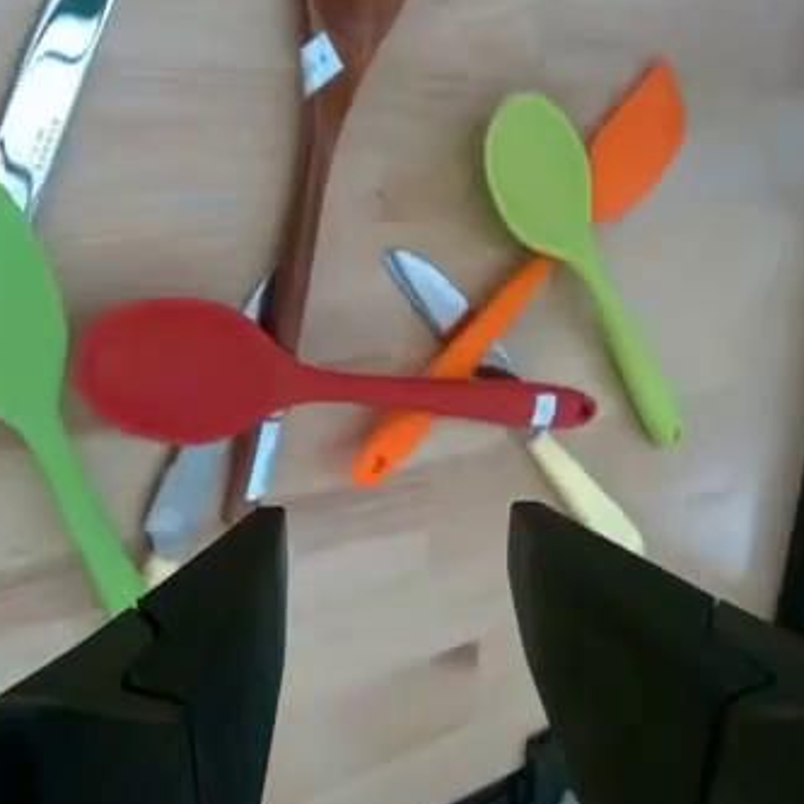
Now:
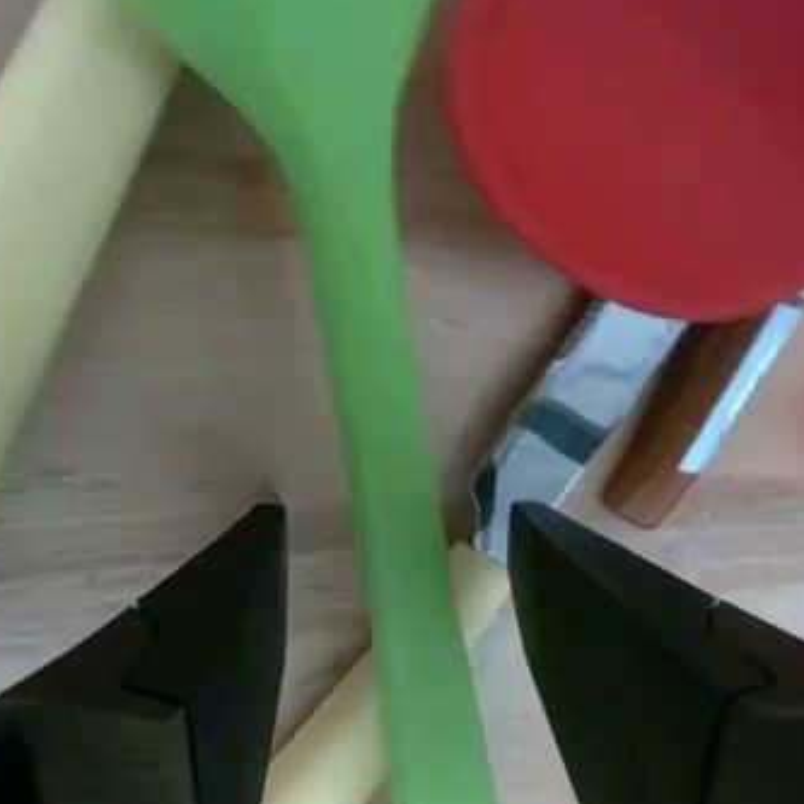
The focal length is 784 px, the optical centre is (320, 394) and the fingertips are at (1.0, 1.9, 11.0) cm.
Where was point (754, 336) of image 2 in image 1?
[259, 434]
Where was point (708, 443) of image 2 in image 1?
[255, 485]
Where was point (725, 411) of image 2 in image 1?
[258, 470]
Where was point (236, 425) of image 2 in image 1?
[22, 525]
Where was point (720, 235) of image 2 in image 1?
[209, 406]
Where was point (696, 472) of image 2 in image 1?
[256, 498]
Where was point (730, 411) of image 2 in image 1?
[261, 469]
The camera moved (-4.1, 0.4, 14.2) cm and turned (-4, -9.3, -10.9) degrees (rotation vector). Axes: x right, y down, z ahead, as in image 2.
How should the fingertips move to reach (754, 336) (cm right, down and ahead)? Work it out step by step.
Match in image 1: (259, 434)
Lens distortion: small
Without the rotation = (259, 434) rotated by (4, 9.3, 10.9) degrees = (385, 379)
Parallax in x = 385 - 754 = -369 px
Pixels from centre = 385 - 320 = 65 px
Depth = (focal length * move right - pixels from centre * move ahead) / parallax = (784 * (-4.1) - 65 * 14.2) / (-369) = (-3214.4 - 923) / (-369) = -4137.4 / (-369) = 11.2 cm
Right of the camera = (x - centre x) * depth / focal length = (754 - 320) * 11.2 / 784 = 6.2 cm
Down from the camera = (y - centre y) * depth / focal length = (336 - 394) * 11.2 / 784 = -0.8 cm
Offset = (right, down, depth) - fingertips = (6.2, -0.8, 11.2) - (1.0, 1.9, 11.0) = (5.2, -2.7, 0.2) cm
Would closing now pinch that exact spot? no
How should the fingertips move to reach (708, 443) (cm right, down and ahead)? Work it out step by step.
Match in image 1: (255, 485)
Lens distortion: small
Without the rotation = (255, 485) rotated by (4, 9.3, 10.9) degrees = (371, 428)
Parallax in x = 371 - 708 = -337 px
Pixels from centre = 371 - 320 = 51 px
Depth = (focal length * move right - pixels from centre * move ahead) / parallax = (784 * (-4.1) - 51 * 14.2) / (-337) = (-3214.4 - 724.2) / (-337) = -3938.6 / (-337) = 11.7 cm
Right of the camera = (x - centre x) * depth / focal length = (708 - 320) * 11.7 / 784 = 5.8 cm
Down from the camera = (y - centre y) * depth / focal length = (443 - 394) * 11.7 / 784 = 0.7 cm
Offset = (right, down, depth) - fingertips = (5.8, 0.7, 11.7) - (1.0, 1.9, 11.0) = (4.8, -1.2, 0.7) cm
Would closing now pinch that exact spot? maybe
